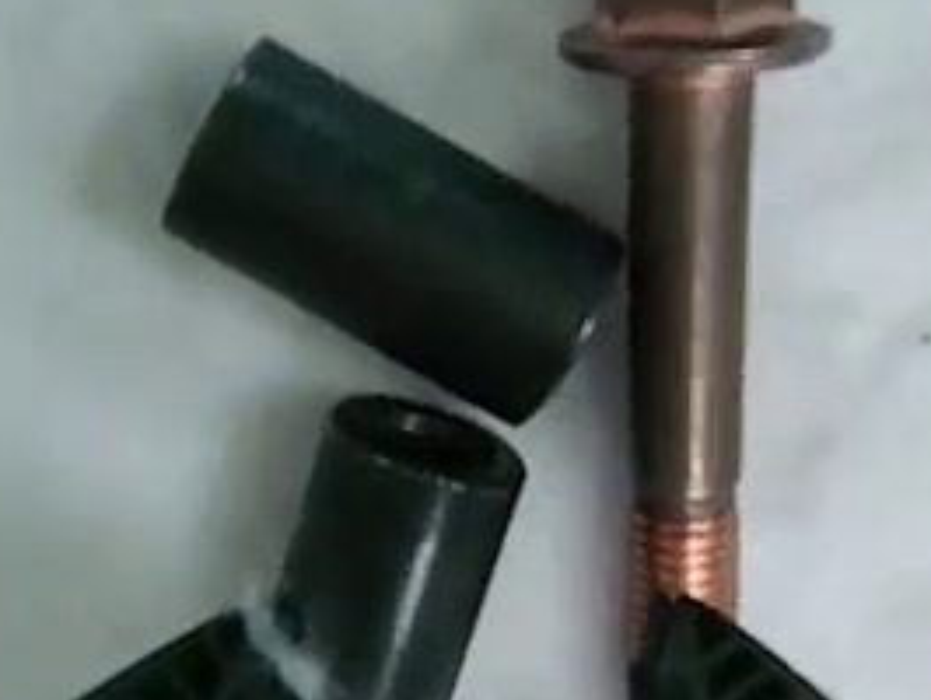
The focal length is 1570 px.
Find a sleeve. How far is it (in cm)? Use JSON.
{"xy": [393, 596], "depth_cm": 13.5}
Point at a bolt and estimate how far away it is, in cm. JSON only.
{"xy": [691, 299], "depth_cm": 13.4}
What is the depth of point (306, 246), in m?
0.132
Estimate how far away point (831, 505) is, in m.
0.149
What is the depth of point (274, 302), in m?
0.146
